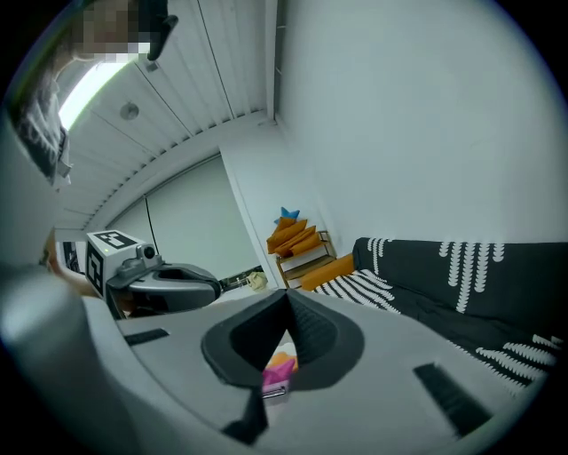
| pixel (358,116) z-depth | 0.6 m. |
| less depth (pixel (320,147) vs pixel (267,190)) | Pixel (320,147). |
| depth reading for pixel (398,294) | 0.6 m. |
